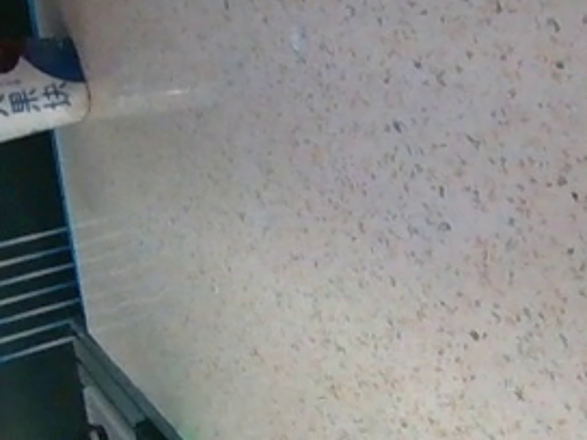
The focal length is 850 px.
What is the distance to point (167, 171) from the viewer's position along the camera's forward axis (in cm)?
51.4

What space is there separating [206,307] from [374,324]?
18.9 cm

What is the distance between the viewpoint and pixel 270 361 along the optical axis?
43.6 cm

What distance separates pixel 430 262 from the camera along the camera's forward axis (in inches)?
11.40

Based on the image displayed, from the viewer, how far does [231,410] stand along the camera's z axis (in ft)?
1.665

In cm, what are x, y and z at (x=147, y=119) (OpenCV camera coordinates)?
(-8.7, -6.2, 52.6)

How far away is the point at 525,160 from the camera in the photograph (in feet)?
0.768

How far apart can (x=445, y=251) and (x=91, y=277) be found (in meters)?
0.518

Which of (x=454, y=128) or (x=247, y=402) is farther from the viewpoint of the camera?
(x=247, y=402)

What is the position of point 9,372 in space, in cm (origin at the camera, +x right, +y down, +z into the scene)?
(-26.6, 14.2, 85.6)

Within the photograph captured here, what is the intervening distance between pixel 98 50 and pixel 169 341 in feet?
0.665

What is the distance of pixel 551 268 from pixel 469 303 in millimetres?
44

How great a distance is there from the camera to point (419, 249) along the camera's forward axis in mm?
293

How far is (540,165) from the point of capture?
22.9cm

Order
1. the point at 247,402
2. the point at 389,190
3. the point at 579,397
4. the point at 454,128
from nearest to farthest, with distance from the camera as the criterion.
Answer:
the point at 579,397 < the point at 454,128 < the point at 389,190 < the point at 247,402

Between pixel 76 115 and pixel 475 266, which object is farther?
pixel 76 115

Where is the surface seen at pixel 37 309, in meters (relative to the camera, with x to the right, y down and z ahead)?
(-0.242, 0.083, 0.855)

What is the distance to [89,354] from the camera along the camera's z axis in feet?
2.726

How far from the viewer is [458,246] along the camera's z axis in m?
0.272

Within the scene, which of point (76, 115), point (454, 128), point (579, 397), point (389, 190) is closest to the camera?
point (579, 397)

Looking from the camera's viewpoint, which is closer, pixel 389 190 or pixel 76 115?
pixel 389 190

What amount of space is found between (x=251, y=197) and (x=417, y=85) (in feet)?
0.512

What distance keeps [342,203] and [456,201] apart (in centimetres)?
7.5
